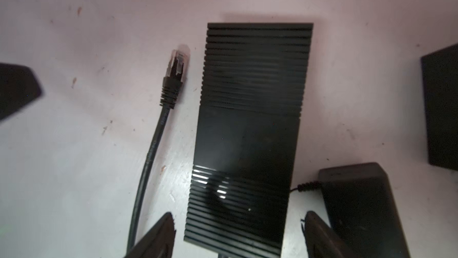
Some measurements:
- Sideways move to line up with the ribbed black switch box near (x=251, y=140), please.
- 1.0 cm right
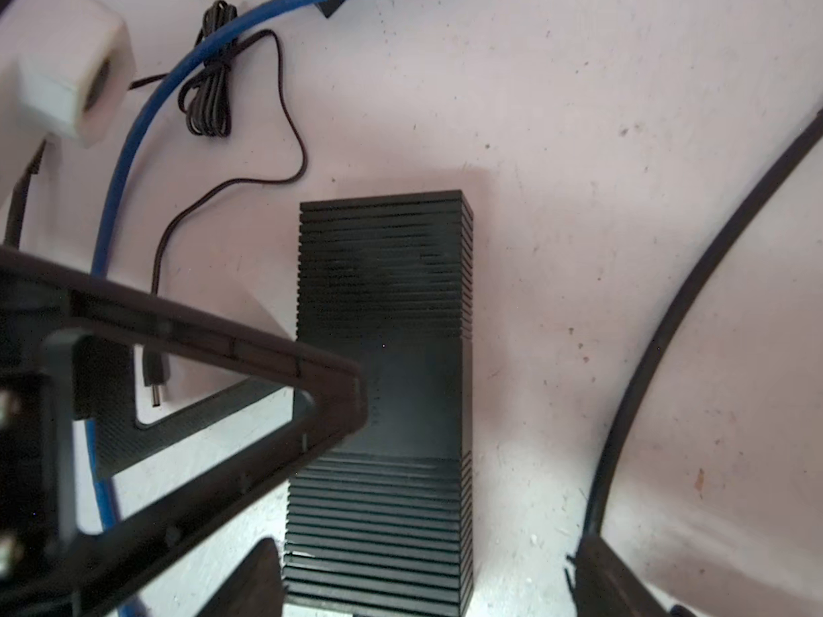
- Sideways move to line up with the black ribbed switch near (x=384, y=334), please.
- 1.2 cm left
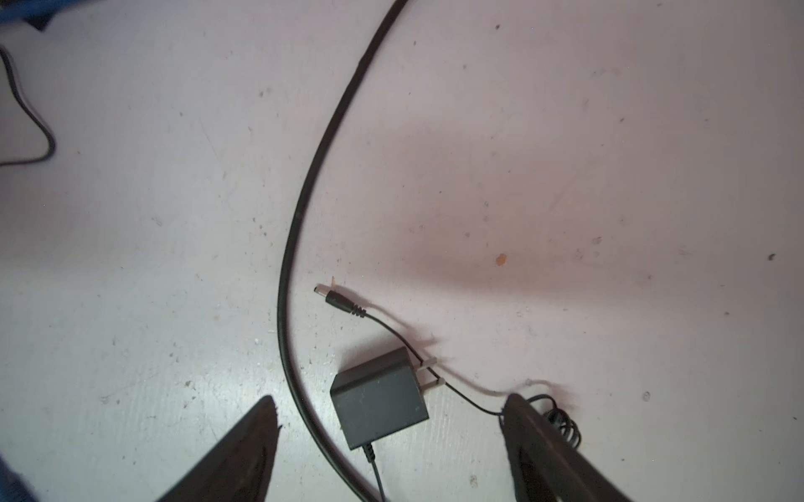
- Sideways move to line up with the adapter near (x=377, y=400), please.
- 0.3 cm left
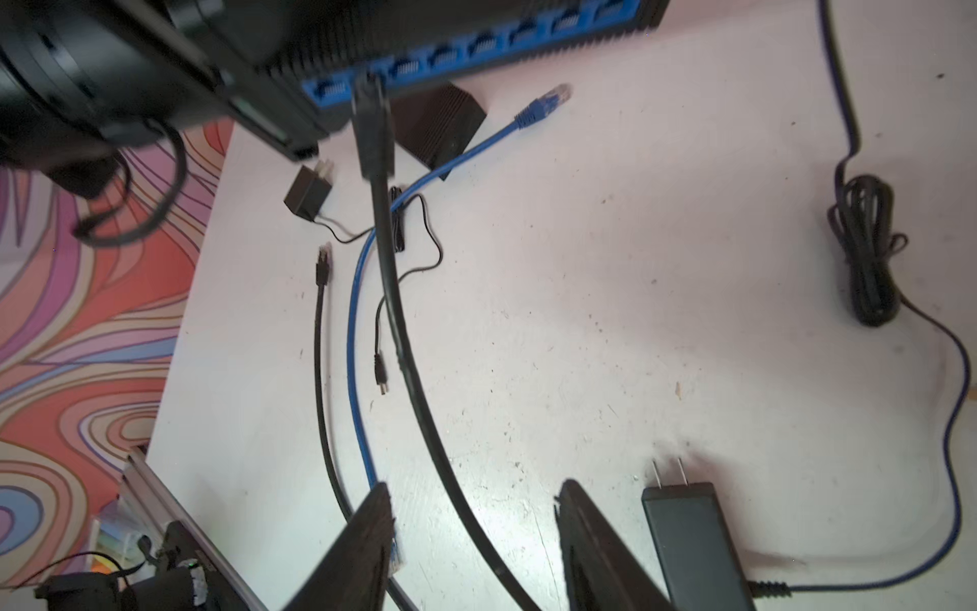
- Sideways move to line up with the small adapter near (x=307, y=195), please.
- 18.0 cm left
